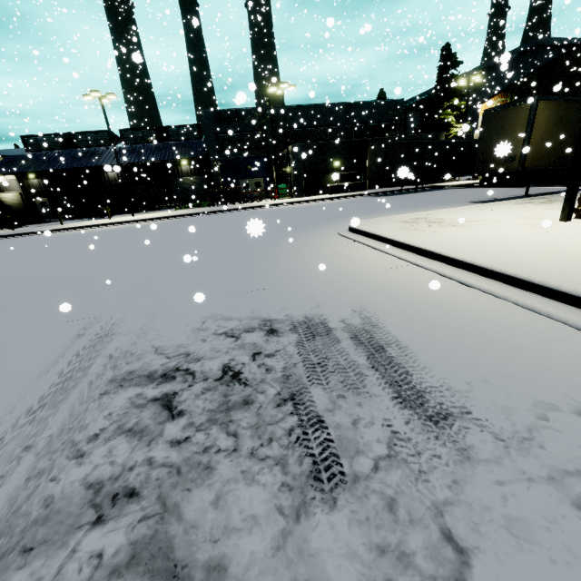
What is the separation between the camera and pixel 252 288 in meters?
5.97

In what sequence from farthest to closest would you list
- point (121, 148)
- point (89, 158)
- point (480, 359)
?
point (121, 148) > point (89, 158) > point (480, 359)

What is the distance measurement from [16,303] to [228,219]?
14.0 m

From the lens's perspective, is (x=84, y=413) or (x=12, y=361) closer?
(x=84, y=413)

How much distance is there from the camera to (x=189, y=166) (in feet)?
133

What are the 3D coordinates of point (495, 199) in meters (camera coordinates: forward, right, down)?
(15.79, 11.13, -4.96)

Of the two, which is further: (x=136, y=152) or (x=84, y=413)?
(x=136, y=152)

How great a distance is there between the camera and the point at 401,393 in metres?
2.75

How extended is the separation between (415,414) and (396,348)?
3.40 ft

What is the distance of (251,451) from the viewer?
231 centimetres

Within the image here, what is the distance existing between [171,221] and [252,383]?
22026mm

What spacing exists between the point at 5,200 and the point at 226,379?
47200 mm

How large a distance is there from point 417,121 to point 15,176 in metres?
71.3

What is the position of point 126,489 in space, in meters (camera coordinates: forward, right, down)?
(2.11, -1.19, 1.45)

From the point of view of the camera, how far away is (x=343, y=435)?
2.37 meters

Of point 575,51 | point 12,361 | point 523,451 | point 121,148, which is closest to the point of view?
point 523,451

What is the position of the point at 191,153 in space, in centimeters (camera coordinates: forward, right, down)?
(3600, -1232, -1693)

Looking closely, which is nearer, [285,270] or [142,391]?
[142,391]

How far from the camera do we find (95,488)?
2146 mm

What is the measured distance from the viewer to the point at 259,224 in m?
2.45

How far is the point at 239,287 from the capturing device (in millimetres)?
6117

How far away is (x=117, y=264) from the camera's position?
370 inches

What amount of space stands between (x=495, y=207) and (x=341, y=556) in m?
13.2
